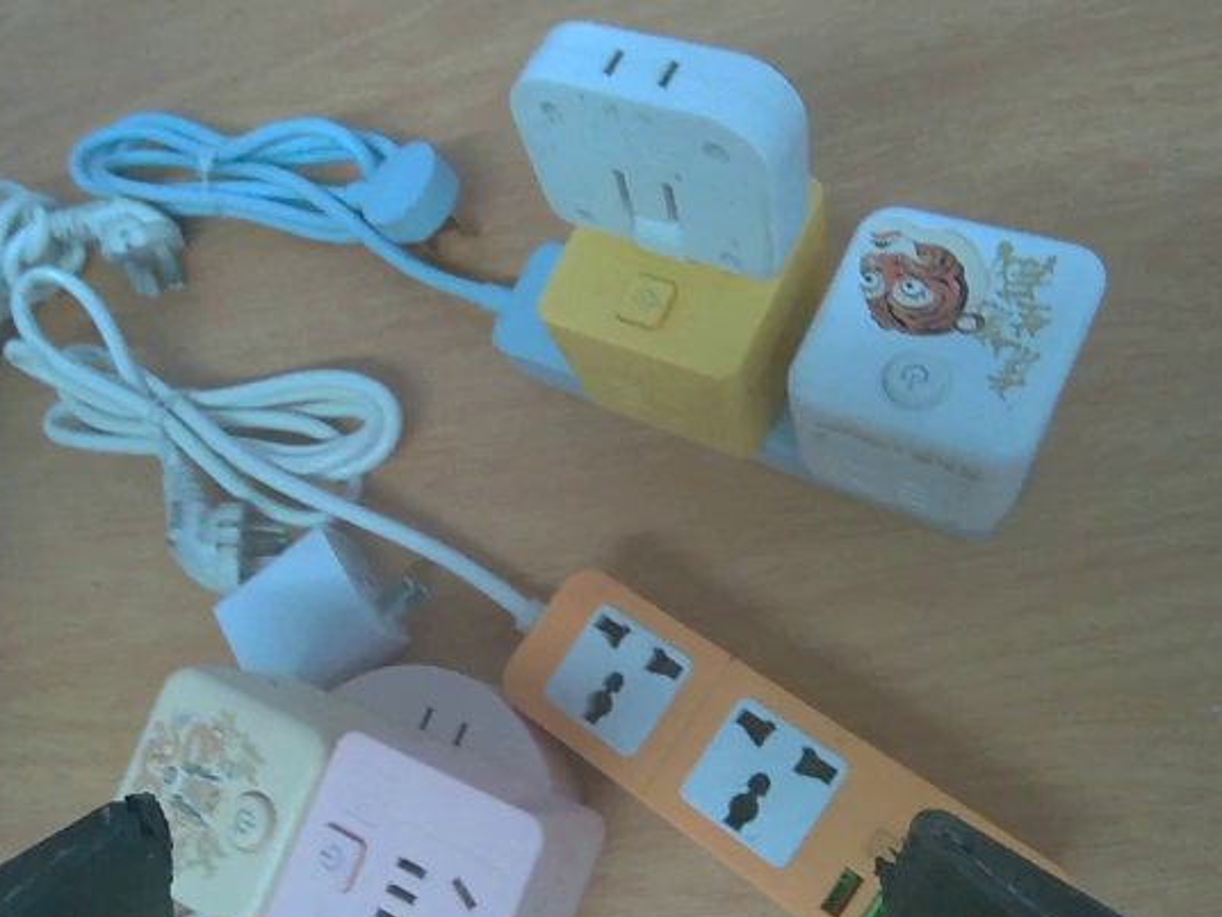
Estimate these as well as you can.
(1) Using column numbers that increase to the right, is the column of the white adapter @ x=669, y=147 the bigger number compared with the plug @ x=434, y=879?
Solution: yes
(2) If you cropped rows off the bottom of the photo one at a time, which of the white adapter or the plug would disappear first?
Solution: the plug
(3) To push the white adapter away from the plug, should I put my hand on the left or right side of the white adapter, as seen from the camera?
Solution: left
